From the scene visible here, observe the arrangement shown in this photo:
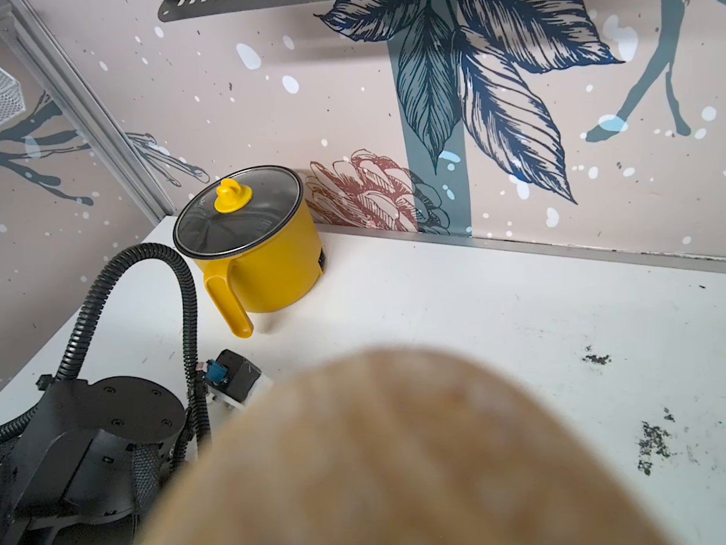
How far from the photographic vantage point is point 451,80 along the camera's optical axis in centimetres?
46.8

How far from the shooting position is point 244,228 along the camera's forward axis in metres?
0.503

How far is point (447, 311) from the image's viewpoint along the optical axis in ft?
1.630

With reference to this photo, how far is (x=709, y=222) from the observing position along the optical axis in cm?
43.9

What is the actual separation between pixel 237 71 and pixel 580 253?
52.3cm

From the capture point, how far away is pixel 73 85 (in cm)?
70.9

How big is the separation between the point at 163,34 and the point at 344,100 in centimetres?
26.7

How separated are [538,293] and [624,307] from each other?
0.320 ft

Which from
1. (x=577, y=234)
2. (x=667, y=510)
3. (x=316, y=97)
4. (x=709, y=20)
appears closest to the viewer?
(x=667, y=510)

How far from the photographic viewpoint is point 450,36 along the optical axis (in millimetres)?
437

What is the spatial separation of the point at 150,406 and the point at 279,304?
0.998 ft

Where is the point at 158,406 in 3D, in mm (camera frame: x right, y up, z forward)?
(-131, -82, 270)

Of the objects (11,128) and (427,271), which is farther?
(11,128)

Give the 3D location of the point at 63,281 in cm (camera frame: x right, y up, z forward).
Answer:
(-51.0, -1.8, 74.8)

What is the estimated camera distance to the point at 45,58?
2.206ft

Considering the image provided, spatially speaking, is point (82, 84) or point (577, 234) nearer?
point (577, 234)

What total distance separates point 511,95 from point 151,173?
0.682m

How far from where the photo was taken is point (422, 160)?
0.555 m

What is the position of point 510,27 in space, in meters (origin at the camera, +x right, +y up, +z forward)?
(0.154, 0.234, 0.406)

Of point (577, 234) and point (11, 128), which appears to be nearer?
point (577, 234)

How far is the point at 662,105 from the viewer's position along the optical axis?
38.8 cm

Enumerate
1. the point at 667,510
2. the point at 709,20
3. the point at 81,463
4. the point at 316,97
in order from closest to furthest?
the point at 81,463 → the point at 667,510 → the point at 709,20 → the point at 316,97

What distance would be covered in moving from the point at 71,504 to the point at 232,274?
0.290 metres
